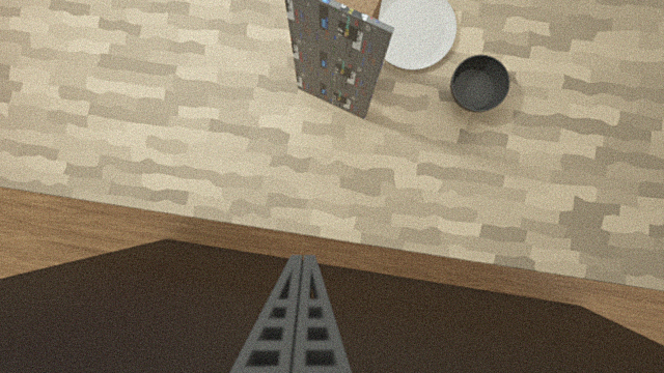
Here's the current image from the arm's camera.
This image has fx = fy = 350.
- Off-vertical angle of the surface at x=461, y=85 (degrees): 90
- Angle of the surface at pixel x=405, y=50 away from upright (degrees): 90
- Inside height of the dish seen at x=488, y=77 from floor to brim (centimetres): 3.4
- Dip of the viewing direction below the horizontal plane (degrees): 87
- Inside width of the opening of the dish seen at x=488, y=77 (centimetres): 8.8
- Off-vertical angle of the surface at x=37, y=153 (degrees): 90
